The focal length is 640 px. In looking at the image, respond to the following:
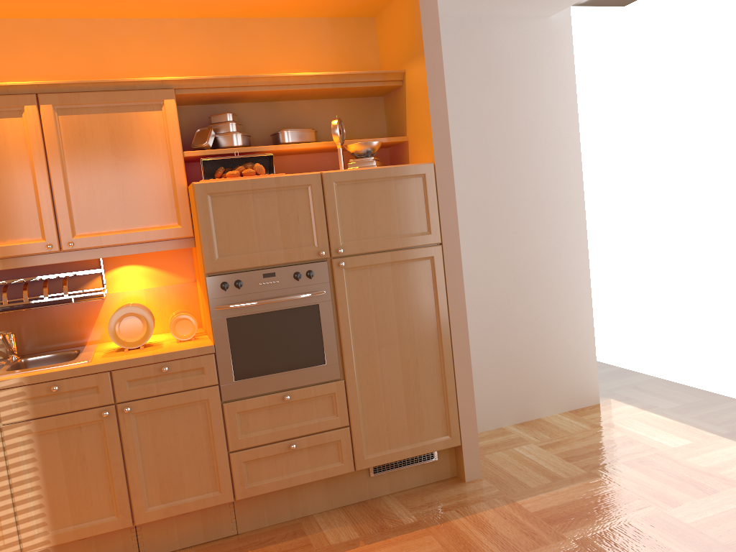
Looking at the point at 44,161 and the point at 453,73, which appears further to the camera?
the point at 453,73

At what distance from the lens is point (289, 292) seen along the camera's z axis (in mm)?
3025

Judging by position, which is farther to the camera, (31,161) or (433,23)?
(433,23)

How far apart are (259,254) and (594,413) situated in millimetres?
2573

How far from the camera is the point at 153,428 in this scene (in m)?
2.86

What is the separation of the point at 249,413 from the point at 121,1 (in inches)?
80.7

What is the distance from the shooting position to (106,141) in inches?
117

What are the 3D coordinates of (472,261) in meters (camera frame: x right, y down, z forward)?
(0.66, -0.09, 4.02)

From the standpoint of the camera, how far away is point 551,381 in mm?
4267

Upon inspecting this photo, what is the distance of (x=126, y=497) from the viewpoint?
283cm

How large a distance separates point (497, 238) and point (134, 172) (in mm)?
2209

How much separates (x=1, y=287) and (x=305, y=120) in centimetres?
179

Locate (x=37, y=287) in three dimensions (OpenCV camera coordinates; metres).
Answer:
(-1.66, 0.06, 3.20)

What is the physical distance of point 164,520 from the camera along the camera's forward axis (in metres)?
2.98

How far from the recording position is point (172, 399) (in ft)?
9.42

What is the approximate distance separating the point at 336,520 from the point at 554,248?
2238 mm

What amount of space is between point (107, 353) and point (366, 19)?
91.4 inches

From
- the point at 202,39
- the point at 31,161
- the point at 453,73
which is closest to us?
the point at 31,161

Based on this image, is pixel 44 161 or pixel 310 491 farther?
pixel 310 491

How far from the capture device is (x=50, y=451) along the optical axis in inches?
107

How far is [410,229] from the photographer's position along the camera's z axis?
10.6ft

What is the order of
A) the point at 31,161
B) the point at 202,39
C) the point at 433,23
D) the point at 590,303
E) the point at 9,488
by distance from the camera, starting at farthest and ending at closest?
the point at 590,303, the point at 202,39, the point at 433,23, the point at 31,161, the point at 9,488

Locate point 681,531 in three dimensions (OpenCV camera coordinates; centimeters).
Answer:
(133, 108, 270)
